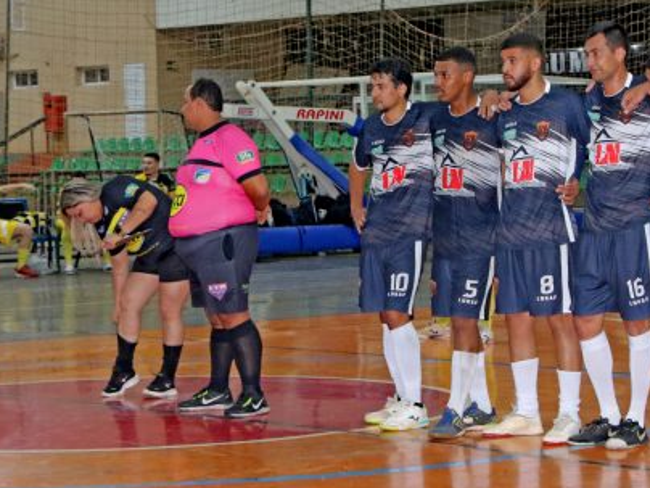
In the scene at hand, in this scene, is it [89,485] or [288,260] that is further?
[288,260]

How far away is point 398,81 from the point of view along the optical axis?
32.9ft

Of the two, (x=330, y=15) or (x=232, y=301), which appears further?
(x=330, y=15)

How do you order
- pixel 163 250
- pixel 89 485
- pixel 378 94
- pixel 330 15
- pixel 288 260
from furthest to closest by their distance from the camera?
pixel 330 15 → pixel 288 260 → pixel 163 250 → pixel 378 94 → pixel 89 485

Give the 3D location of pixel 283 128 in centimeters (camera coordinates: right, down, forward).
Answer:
(-67, -188, 2812)

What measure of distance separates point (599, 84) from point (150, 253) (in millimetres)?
3692

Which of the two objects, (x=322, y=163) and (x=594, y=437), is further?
(x=322, y=163)

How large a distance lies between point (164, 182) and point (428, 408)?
25.7ft

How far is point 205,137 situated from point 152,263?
4.43 feet

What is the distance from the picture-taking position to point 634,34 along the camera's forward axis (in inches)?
1429

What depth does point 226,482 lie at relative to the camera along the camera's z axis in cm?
828

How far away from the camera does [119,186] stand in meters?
11.9

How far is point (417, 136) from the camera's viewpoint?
997 centimetres

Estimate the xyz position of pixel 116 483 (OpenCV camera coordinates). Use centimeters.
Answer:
(-100, 115, 829)

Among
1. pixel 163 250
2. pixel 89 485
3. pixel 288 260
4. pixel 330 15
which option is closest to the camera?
pixel 89 485

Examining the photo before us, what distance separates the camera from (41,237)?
89.7 ft

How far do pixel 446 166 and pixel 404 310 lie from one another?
85 centimetres

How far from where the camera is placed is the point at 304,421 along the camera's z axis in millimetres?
10315

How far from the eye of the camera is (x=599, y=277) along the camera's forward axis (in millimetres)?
9134

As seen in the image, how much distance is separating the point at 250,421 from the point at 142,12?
108ft

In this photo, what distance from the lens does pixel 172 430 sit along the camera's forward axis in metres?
10.0

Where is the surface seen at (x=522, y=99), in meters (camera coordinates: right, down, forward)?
(1.08, -0.79, 9.50)

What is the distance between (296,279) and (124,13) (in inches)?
850
